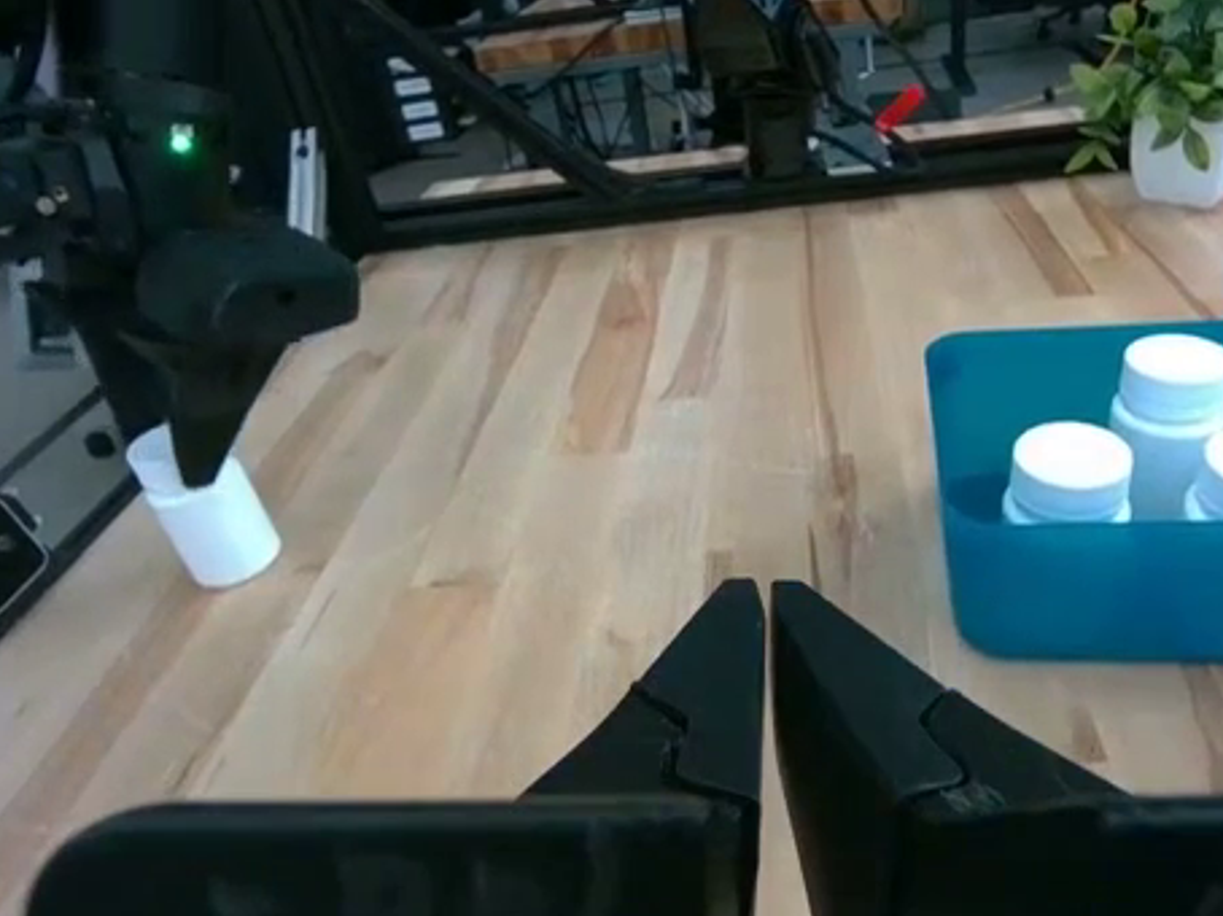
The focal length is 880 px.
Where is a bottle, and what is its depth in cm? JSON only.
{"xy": [1070, 467], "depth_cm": 27.7}
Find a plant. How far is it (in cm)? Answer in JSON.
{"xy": [1208, 55], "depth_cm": 52.7}
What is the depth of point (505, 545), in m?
0.403
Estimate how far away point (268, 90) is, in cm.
67.5
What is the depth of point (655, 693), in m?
0.074
